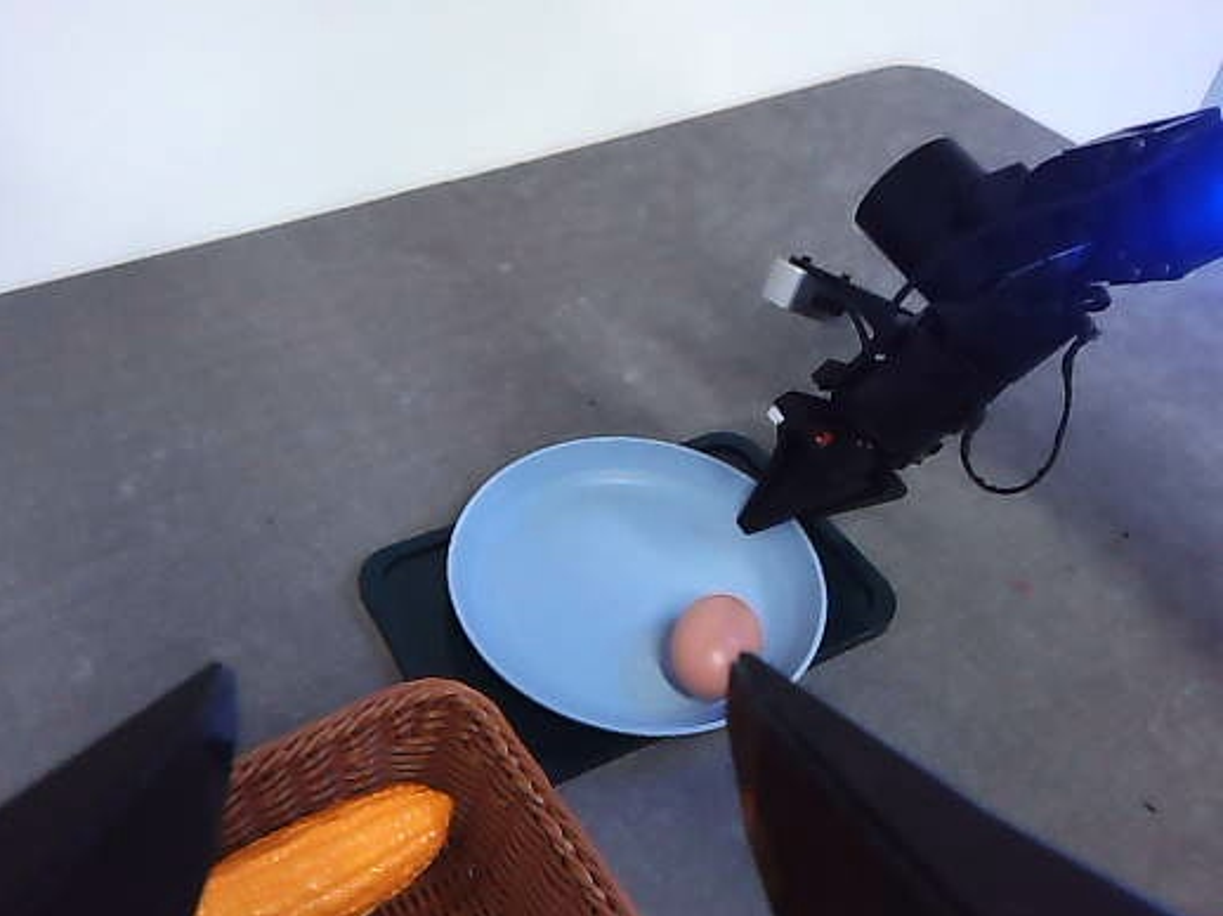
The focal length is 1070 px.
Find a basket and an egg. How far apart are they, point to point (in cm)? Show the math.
Basket: at (423, 759), depth ≈ 49.3 cm
Egg: at (711, 643), depth ≈ 55.9 cm
Gap across the image ≈ 15.1 cm
Depth gap = 55.9 - 49.3 = 6.6 cm
Distance = √(gap across the image² + depth gap²) = √(15.1² + 6.6²) = 16.5 cm
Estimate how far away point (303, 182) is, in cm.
87.0
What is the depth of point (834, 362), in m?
0.595
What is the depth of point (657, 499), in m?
0.663
